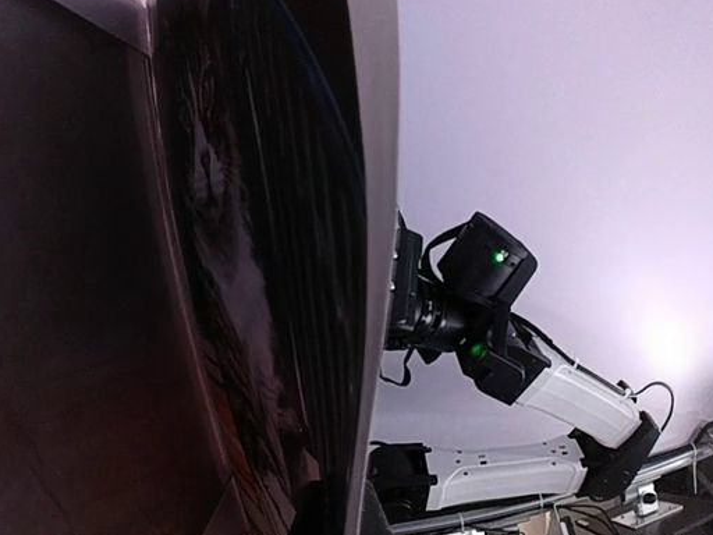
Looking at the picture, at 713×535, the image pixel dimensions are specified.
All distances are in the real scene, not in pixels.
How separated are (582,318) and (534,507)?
0.341 m

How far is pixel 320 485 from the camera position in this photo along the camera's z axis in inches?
3.41

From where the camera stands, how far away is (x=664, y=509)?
2.330 ft

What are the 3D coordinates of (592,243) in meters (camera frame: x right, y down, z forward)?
(0.363, -0.036, 0.699)

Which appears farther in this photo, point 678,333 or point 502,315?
point 678,333

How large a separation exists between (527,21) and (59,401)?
0.731m

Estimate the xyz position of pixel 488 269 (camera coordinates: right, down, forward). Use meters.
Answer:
(0.112, 0.002, 0.410)

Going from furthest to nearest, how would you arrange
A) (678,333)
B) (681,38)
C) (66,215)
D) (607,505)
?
(607,505) → (678,333) → (681,38) → (66,215)

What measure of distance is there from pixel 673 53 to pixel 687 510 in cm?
78.3

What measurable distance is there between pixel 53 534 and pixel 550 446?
1.796 ft

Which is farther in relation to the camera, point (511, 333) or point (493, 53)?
point (493, 53)

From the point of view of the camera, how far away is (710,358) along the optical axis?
73.6 cm

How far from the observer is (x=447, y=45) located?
647 mm

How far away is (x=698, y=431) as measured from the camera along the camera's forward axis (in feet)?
2.508

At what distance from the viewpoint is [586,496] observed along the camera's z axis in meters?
0.520

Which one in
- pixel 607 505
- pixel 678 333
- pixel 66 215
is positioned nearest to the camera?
pixel 66 215

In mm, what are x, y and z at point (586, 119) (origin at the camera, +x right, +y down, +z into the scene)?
(349, -220, 663)

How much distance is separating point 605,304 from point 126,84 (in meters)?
0.722

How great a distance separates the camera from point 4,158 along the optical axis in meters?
0.154

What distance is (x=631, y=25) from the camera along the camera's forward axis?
0.632 m

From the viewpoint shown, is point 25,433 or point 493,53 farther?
point 493,53

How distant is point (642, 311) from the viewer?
0.719 meters

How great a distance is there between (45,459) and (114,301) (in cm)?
9.8
